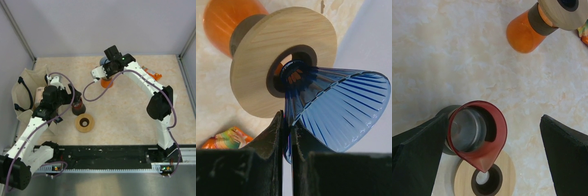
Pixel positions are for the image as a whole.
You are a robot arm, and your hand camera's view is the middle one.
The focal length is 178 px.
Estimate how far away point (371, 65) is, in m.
0.394
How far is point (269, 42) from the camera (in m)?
0.140
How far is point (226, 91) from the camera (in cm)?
32.2
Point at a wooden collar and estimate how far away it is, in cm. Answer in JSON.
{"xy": [261, 59], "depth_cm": 14.6}
